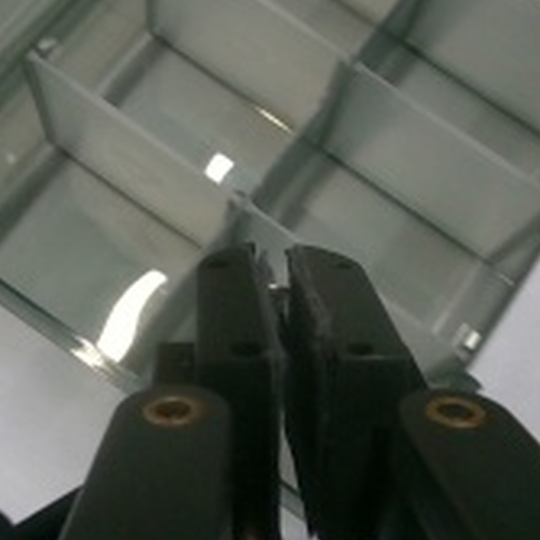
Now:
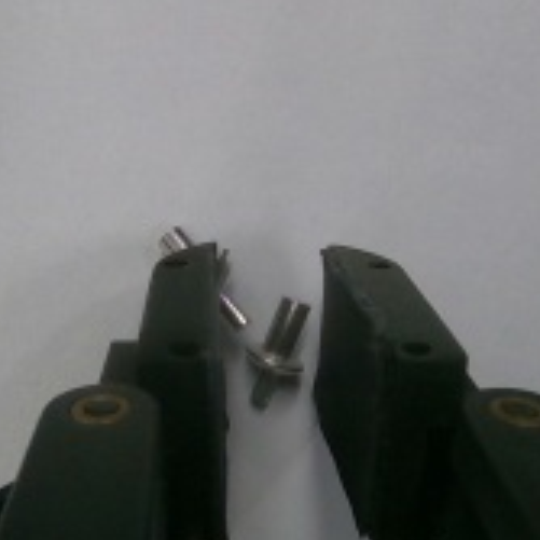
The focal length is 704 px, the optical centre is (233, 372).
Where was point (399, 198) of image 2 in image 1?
out of view
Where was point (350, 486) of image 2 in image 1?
on the gripper
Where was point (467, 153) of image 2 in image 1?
out of view
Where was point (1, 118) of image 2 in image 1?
out of view
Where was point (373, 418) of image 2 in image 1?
on the gripper
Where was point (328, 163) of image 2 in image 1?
out of view
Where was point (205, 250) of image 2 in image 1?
on the gripper
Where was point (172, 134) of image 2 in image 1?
out of view
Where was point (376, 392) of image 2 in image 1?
on the gripper
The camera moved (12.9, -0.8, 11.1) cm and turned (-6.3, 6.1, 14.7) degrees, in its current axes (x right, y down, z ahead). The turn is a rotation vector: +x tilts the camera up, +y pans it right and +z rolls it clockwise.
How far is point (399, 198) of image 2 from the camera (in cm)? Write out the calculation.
Same point in image 1: out of view, so can't triangulate
Estimated depth ≈ 11.9 cm
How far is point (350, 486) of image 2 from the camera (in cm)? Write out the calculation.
Same point in image 1: it moves with the camera, so can't triangulate
Estimated depth ≈ 9.1 cm
